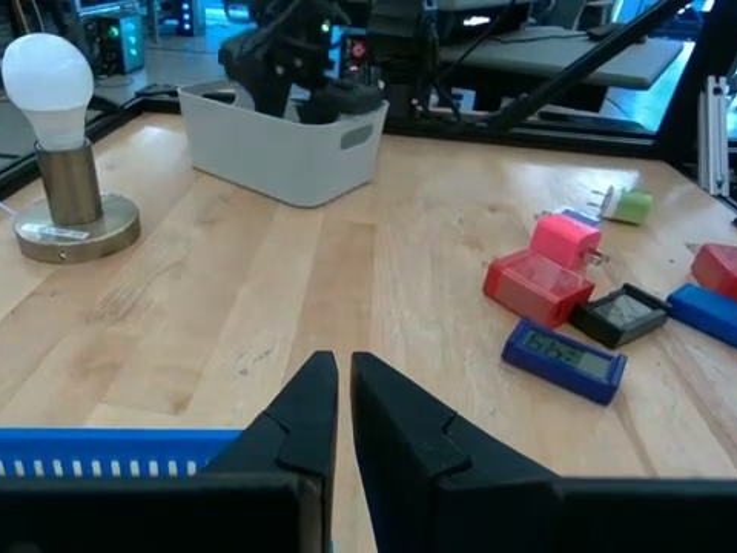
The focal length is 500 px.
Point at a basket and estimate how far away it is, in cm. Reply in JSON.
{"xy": [300, 162], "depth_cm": 46.0}
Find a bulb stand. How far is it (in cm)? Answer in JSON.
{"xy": [79, 225], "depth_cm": 40.0}
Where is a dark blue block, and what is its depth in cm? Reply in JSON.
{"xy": [710, 312], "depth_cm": 34.3}
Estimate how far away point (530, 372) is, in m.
0.308
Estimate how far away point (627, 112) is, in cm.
82.3
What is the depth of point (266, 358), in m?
0.310
